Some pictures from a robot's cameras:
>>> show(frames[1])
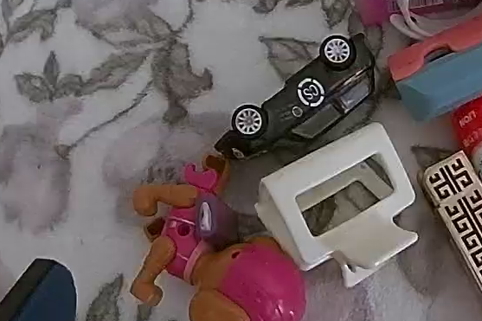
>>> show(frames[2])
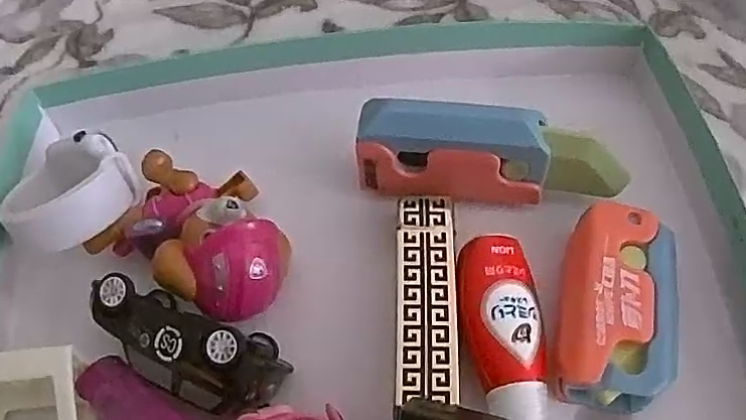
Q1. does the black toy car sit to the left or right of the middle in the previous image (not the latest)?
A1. right

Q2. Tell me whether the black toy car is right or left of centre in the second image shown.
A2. left

